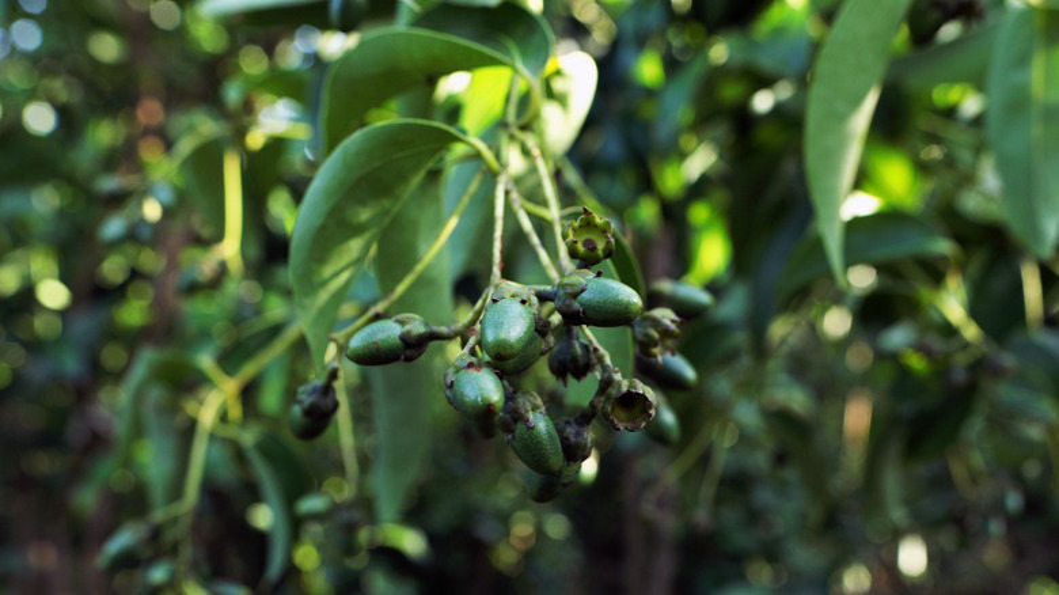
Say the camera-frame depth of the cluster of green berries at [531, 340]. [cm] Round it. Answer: Its depth is about 19 cm.
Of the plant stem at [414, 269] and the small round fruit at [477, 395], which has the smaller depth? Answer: It looks like the small round fruit is nearer.
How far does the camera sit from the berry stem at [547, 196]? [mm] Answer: Looks like 215 mm.
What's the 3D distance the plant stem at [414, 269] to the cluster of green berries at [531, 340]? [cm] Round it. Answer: Roughly 4 cm in a straight line.
